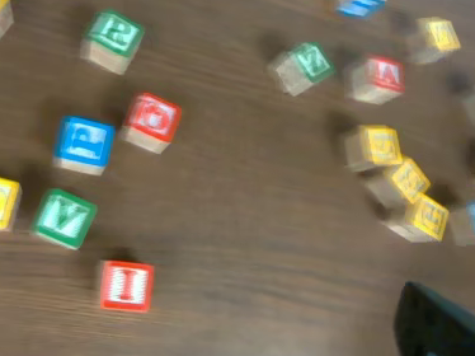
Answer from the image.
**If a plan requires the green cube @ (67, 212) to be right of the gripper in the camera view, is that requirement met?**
no

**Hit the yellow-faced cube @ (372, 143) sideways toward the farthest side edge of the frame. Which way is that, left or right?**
left

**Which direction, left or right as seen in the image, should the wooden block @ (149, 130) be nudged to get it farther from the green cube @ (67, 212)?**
right

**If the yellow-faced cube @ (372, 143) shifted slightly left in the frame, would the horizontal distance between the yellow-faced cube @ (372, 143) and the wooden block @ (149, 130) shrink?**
yes

